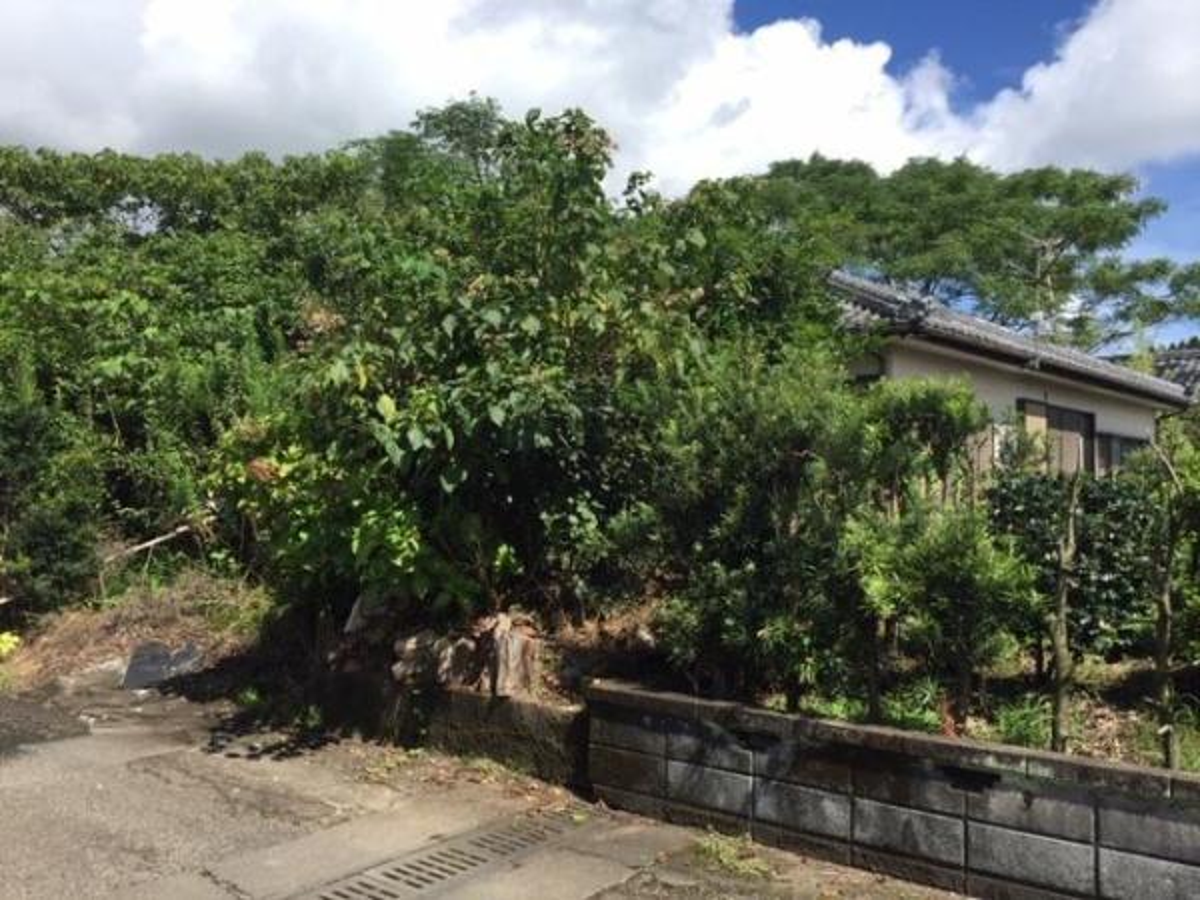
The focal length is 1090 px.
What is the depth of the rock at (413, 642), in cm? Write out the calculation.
Opposite edges: (395, 652), (438, 638)
Actual span: about 25.3 cm
Span in the image = sqrt((438 - 395)^2 + (652 - 638)^2) = 45 px
Distance = focal length * actual span / span in the image = 1090 * 25.3 / 45 = 612.8 cm
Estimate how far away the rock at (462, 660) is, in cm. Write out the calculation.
Opposite edges: (461, 637), (461, 688)
Actual span: about 26.8 cm
Span in the image = 688 - 637 = 51 px
Distance = focal length * actual span / span in the image = 1090 * 26.8 / 51 = 572.8 cm
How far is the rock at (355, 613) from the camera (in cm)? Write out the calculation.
Opposite edges: (363, 596), (347, 633)
Actual span: about 24.1 cm
Span in the image = sqrt((363 - 347)^2 + (633 - 596)^2) = 40 px
Distance = focal length * actual span / span in the image = 1090 * 24.1 / 40 = 656.7 cm
